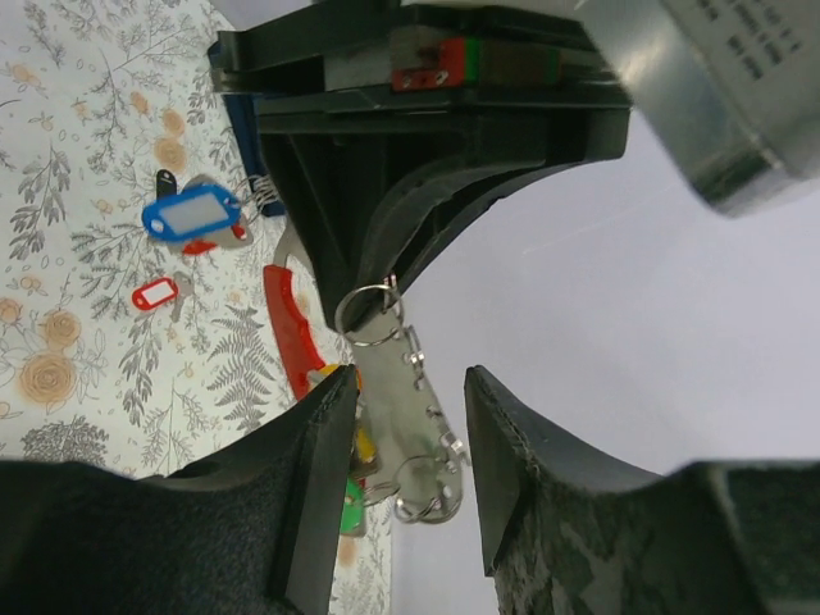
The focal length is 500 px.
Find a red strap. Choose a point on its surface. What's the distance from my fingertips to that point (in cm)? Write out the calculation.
Where the fingertips would meet: pixel (412, 376), depth ≈ 14.9 cm
Red strap: pixel (291, 327), depth ≈ 23.1 cm
Forward = object depth - fingertip depth = 23.1 - 14.9 = 8.2 cm
Right of the fingertips ≈ -5.6 cm
Down from the fingertips ≈ -1.2 cm
Straight-line distance = √(forward² + right² + down²) = √(8.2² + (-5.6)² + (-1.2)²) = 10.0 cm
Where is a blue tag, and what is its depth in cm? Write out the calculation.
Location: (203, 210)
Edge pixels: (183, 191), (199, 235)
Span in the image = √((199 - 183)² + (235 - 191)²) = 47 px
Actual span ≈ 4.8 cm
Depth = focal length × actual span / span in the image = 500 × 4.8 / 47 = 51.1 cm
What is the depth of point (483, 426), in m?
0.111
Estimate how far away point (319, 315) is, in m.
0.701
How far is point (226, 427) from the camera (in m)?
0.523
